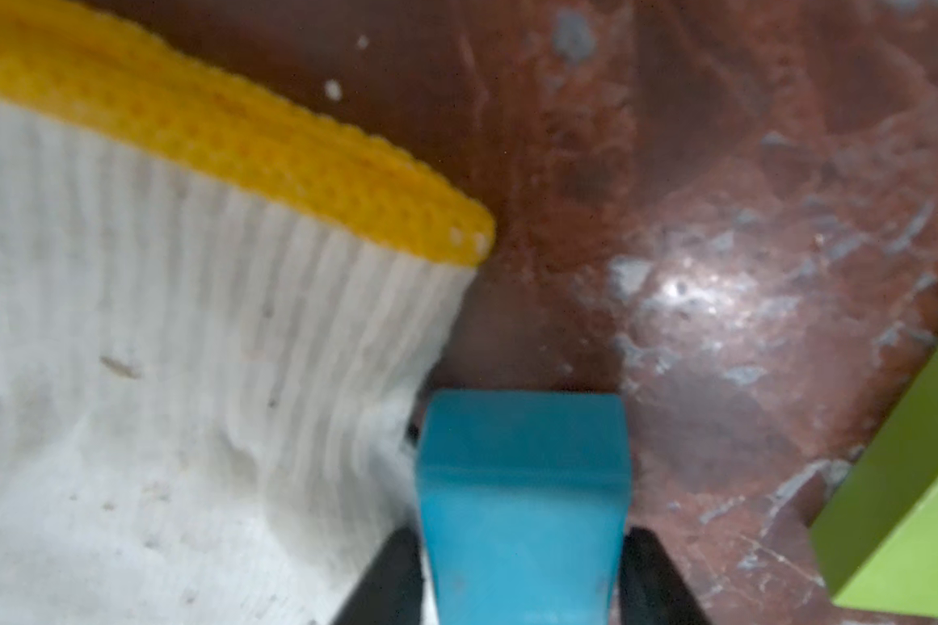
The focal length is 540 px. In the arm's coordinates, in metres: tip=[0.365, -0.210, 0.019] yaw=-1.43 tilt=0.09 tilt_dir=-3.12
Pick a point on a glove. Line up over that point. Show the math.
Glove: pixel (42, 356)
Spot straight below the gripper: (521, 557)
Gap right in the picture ≈ -0.063 m
Gap up in the picture ≈ 0.045 m
Picture right, in the arm's axes = (cos(yaw), sin(yaw)) = (cos(-1.43), sin(-1.43)) = (0.140, -0.990)
Picture up, in the arm's axes = (-sin(yaw), cos(yaw)) = (0.990, 0.140)
Move = gap right * picture right + gap up * picture up = -0.063 * (0.140, -0.990) + 0.045 * (0.990, 0.140) = (0.036, 0.069) m
Target = tip + move = (0.365, -0.210) + (0.036, 0.069) = (0.401, -0.141) m
Length of the move = sqrt(0.036^2 + 0.069^2) = 0.078 m
Lined up before the move (within 0.02 m)? 0.078 >= 0.02, so no
